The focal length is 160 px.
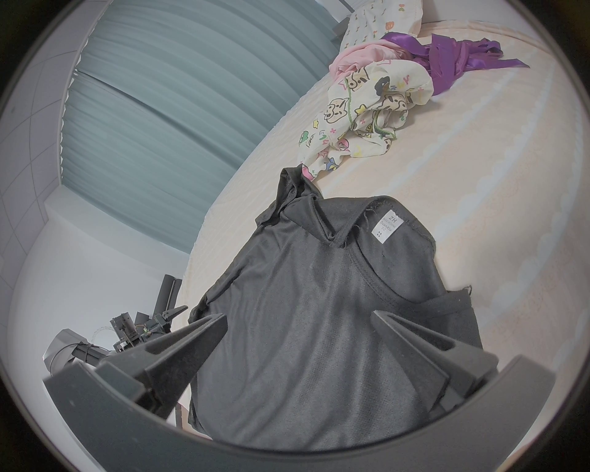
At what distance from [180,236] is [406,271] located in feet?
8.605

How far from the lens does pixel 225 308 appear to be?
31.8cm

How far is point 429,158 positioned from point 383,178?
61 millimetres

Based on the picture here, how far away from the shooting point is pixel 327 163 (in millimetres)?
248

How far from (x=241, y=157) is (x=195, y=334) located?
1.667 m

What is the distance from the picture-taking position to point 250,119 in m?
1.183

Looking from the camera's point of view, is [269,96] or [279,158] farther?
[269,96]

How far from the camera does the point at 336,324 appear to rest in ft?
0.460

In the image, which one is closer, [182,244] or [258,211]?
[258,211]

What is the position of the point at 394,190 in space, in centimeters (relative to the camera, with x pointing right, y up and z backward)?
(11.3, 5.1, -15.8)

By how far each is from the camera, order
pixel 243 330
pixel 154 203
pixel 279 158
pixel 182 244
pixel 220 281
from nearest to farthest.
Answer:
pixel 243 330 → pixel 220 281 → pixel 279 158 → pixel 154 203 → pixel 182 244

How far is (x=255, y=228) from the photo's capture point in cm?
38.0

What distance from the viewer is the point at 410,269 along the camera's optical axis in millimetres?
113

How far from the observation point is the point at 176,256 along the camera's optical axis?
2.148 m

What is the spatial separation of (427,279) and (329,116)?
24.1cm

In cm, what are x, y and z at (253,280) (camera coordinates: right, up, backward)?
(-7.5, -8.1, -27.8)

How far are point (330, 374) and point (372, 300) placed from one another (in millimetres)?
80

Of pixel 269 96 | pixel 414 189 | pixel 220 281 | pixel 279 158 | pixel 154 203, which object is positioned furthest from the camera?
pixel 154 203

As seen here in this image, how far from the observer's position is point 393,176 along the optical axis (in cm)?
16.5

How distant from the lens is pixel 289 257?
0.232m

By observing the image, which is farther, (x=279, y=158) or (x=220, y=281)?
(x=279, y=158)

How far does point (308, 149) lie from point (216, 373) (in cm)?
46.1

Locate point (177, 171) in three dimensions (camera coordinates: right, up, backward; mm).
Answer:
(-1256, 686, -1396)
